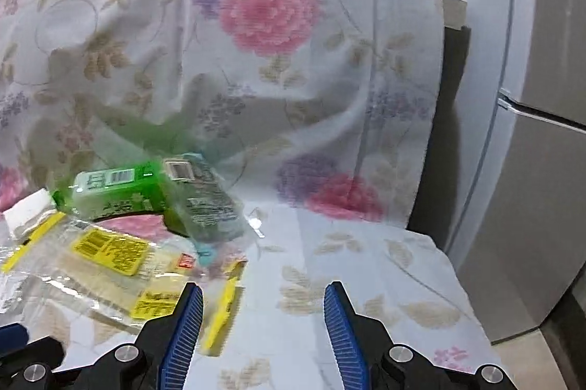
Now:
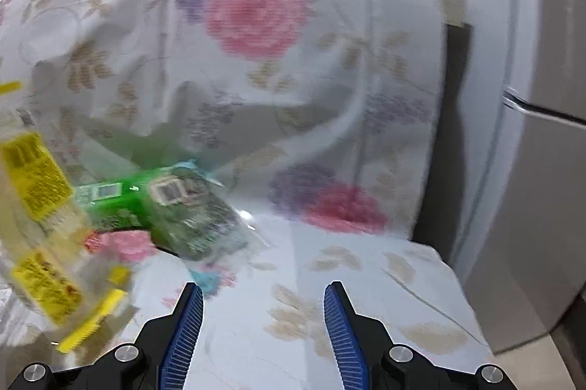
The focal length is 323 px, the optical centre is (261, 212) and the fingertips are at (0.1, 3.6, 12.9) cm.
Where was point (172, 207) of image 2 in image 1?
[185, 192]
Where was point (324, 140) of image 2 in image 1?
[329, 133]
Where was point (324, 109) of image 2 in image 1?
[330, 104]
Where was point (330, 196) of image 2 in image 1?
[332, 185]
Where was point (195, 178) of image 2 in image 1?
[206, 166]
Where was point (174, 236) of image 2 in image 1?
[186, 220]
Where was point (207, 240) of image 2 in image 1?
[217, 225]
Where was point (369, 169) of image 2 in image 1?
[369, 161]
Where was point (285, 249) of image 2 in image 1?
[292, 233]
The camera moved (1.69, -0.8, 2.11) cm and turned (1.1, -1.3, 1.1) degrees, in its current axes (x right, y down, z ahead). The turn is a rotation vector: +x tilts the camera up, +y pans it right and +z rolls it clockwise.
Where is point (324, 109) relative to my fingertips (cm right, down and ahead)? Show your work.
Same point in image 1: (330, 104)
Lens distortion: too large to triangulate
Depth ≈ 32.2 cm
Right of the camera ≈ 6.6 cm
Down from the camera ≈ -10.8 cm
Offset = (right, down, depth) - fingertips = (6.6, -10.8, 32.2) - (0.1, 3.6, 12.9) = (6.5, -14.4, 19.3) cm
Between the fingers? no
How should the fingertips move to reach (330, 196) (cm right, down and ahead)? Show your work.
Same point in image 1: (332, 185)
Lens distortion: small
With the camera's turn undone = (332, 185) rotated by (-1.1, 1.3, -1.1) degrees = (339, 190)
Disparity in x = 339 - 330 = 9 px, too small to triangulate
Depth ≈ 37.6 cm
Right of the camera = (x - centre x) × depth / focal length = (330 - 261) × 37.6 / 323 = 8.0 cm
Down from the camera = (y - centre y) × depth / focal length = (196 - 212) × 37.6 / 323 = -1.9 cm
Offset = (right, down, depth) - fingertips = (8.0, -1.9, 37.6) - (0.1, 3.6, 12.9) = (7.9, -5.5, 24.7) cm
Between the fingers? no
